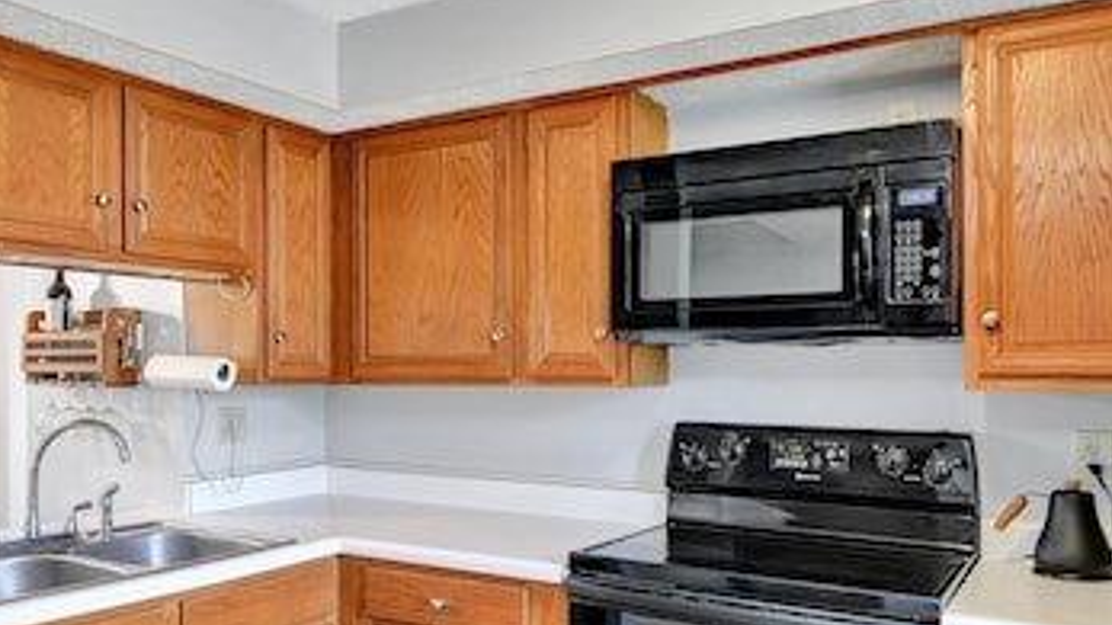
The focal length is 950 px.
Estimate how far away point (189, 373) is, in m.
2.539
